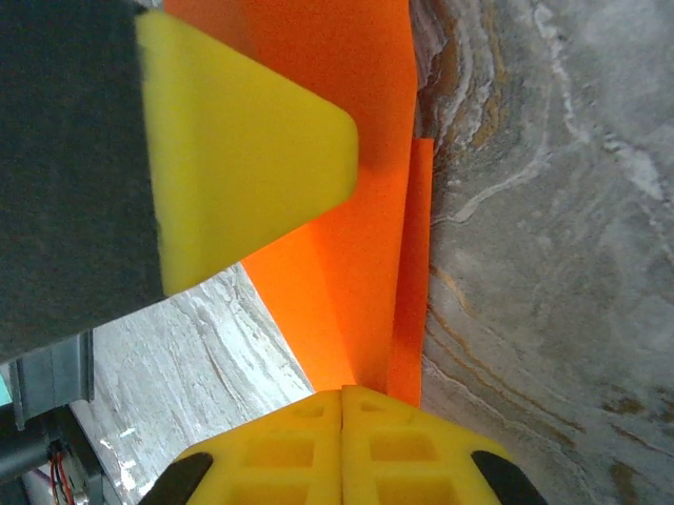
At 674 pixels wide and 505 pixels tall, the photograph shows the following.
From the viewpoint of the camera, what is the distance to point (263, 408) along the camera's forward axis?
14.0cm

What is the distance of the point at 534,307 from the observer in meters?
0.073

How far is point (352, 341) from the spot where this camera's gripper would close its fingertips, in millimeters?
15

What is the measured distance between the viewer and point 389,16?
79 millimetres

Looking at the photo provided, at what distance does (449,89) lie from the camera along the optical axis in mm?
77

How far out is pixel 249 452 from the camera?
67mm

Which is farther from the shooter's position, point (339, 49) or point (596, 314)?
point (339, 49)

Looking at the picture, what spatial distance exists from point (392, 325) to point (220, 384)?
0.097m

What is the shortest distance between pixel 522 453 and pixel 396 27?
86 mm

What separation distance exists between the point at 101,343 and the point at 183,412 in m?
0.103

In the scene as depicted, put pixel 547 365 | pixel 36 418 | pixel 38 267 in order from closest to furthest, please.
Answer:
1. pixel 38 267
2. pixel 547 365
3. pixel 36 418

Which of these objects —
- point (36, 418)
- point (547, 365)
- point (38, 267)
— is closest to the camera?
point (38, 267)

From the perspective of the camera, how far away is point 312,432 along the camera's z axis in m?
0.070

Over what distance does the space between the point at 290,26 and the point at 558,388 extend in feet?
0.307

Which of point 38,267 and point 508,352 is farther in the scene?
point 508,352

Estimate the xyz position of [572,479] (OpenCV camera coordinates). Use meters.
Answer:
(0.042, 0.041, 0.074)

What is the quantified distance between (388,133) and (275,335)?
74 mm

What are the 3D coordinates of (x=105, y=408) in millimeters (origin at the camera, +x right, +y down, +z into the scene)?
(-156, 105, 273)

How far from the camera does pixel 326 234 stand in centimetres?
9.6

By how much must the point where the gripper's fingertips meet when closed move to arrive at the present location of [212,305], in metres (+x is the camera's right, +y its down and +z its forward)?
(-0.048, -0.016, 0.058)

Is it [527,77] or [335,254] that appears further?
[335,254]

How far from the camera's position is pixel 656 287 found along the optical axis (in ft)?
0.198

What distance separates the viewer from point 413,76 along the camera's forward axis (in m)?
0.078

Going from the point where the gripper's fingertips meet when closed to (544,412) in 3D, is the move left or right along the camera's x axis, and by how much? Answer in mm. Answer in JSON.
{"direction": "right", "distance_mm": 37}

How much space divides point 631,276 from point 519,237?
0.018 metres

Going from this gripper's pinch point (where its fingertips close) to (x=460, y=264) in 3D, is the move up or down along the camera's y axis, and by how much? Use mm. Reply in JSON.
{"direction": "up", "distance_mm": 33}

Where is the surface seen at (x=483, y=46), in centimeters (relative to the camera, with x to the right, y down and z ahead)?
(2.5, -3.6, 7.1)
